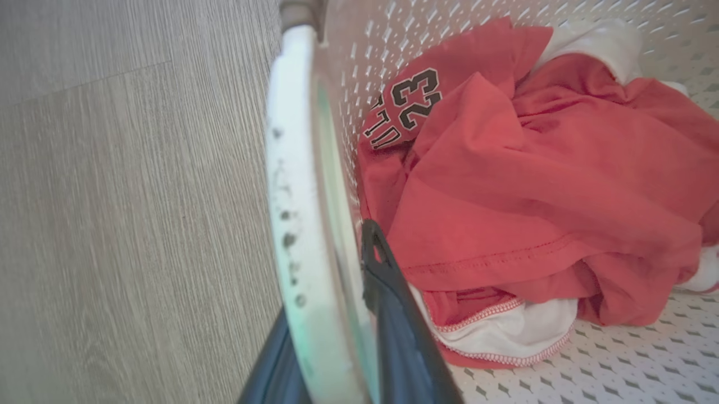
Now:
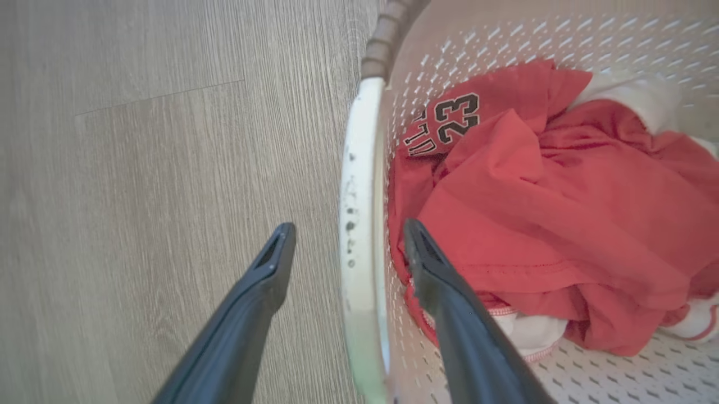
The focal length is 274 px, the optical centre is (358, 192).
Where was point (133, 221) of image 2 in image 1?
[50, 233]
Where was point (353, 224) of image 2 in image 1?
moved
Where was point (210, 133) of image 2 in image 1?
[134, 123]
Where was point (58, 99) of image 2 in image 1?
out of view
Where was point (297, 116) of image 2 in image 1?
[235, 96]
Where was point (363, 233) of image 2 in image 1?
moved
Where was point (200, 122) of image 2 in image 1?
[122, 111]
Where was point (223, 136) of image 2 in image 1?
[150, 125]
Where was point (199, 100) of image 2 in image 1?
[120, 87]
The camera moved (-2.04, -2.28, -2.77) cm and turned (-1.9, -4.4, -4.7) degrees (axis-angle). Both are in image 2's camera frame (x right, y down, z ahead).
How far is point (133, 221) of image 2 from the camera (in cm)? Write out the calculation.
Same point in image 1: (50, 233)
Lens distortion: too large to triangulate
Depth ~ 26.1 cm
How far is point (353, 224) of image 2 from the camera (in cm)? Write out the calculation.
Same point in image 1: it moved, so can't triangulate
Depth ~ 8.7 cm
